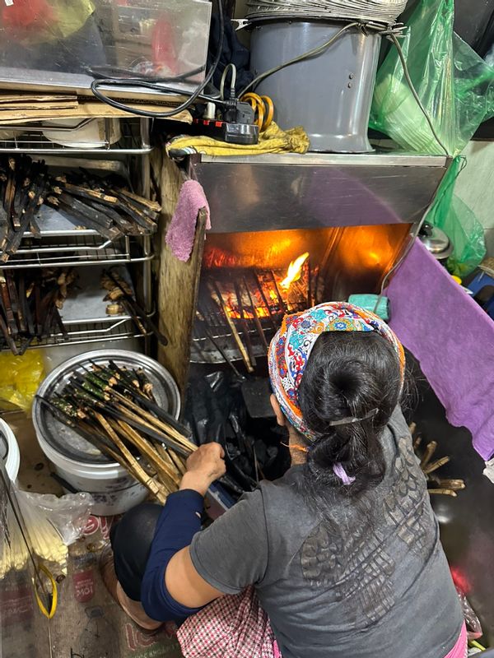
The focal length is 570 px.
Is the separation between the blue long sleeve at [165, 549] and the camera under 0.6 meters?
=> nope
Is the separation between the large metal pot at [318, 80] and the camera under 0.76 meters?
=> nope
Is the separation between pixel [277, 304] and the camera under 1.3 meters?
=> nope
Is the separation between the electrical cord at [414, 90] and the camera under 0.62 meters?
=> nope
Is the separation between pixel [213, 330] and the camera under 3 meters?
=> yep
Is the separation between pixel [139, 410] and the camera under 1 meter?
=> nope
